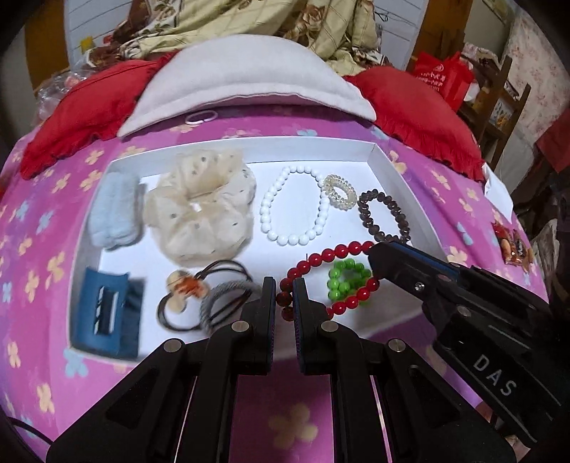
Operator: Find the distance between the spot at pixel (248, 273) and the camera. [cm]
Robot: 17.3 cm
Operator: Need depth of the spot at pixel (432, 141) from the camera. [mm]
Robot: 326 mm
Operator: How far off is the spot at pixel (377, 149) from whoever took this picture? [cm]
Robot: 25.2 cm
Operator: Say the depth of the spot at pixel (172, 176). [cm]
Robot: 18.0 cm
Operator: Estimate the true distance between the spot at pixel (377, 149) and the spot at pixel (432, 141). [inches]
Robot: 7.7 in
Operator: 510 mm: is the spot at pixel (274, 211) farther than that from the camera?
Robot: no
